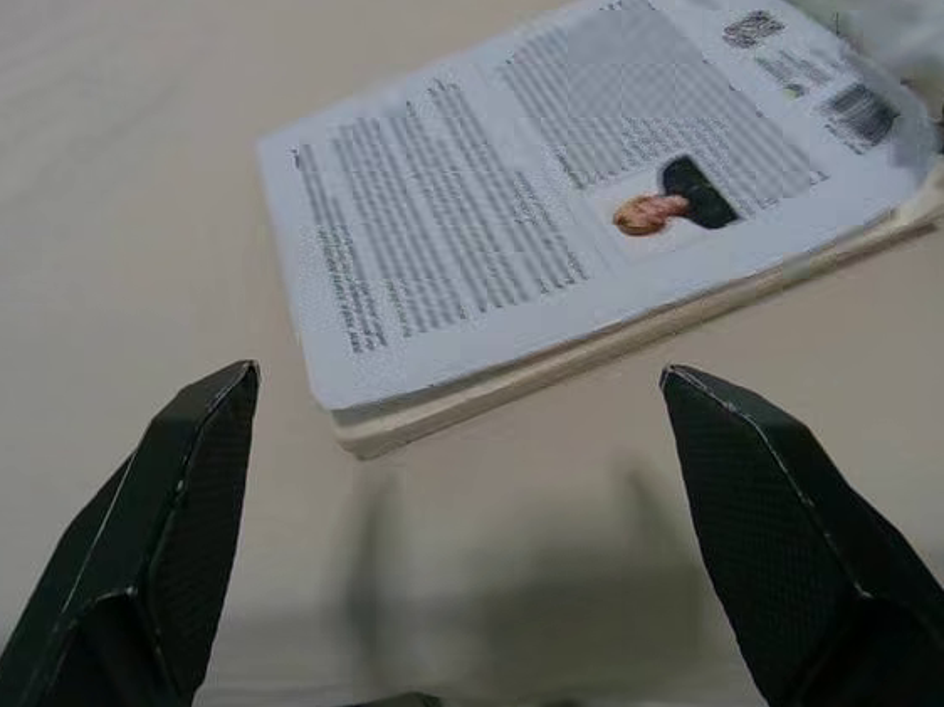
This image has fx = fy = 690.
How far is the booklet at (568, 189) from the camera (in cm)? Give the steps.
True size ≈ 20.4 cm
Endpoints: (290, 303), (871, 66)
Apparent size = sqrt((871 - 290)^2 + (303 - 66)^2) = 627 px
Distance = focal length * true size / apparent size = 690 * 20.4 / 627 = 22.4 cm
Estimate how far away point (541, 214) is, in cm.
22.9
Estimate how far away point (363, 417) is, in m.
0.215
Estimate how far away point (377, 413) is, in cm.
21.4
